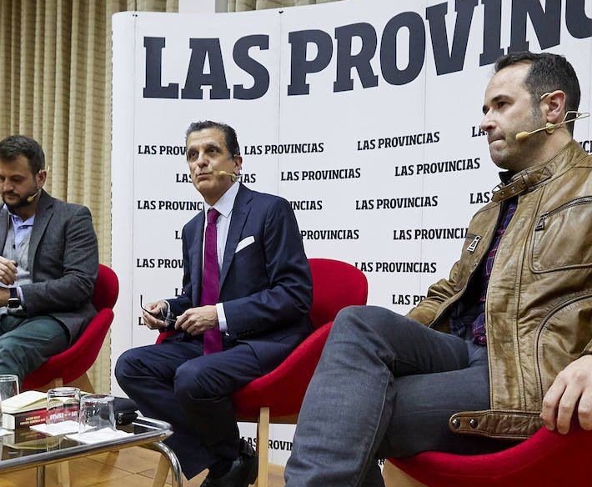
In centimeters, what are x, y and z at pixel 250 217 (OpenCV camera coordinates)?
(-15, -9, 234)

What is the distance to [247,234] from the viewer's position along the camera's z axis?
2.32 metres

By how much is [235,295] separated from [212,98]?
1.36 metres

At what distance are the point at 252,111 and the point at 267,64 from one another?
0.23 meters

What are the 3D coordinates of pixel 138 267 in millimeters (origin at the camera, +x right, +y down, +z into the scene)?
(-762, 129, 3325)

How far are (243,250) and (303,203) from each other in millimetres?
839

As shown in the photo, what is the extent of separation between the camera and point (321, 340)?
6.41 ft

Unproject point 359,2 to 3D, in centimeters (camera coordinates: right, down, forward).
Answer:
(29, -105, 294)

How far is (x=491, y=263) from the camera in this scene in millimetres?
1451

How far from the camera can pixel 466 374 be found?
121 centimetres

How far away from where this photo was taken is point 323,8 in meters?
3.06

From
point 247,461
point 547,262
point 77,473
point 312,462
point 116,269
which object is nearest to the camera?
point 312,462

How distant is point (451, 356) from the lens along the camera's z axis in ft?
4.37

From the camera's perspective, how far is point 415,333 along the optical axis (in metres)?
1.27

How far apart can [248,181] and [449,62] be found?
1134 millimetres

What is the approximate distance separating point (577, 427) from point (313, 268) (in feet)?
5.01

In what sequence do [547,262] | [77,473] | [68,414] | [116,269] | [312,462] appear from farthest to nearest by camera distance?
1. [116,269]
2. [77,473]
3. [68,414]
4. [547,262]
5. [312,462]

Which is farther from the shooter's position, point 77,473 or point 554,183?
point 77,473

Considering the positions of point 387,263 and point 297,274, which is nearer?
point 297,274

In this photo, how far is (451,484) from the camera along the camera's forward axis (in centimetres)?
110

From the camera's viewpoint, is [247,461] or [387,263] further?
[387,263]

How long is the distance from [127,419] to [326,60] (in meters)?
1.94

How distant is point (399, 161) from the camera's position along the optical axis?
9.07 ft
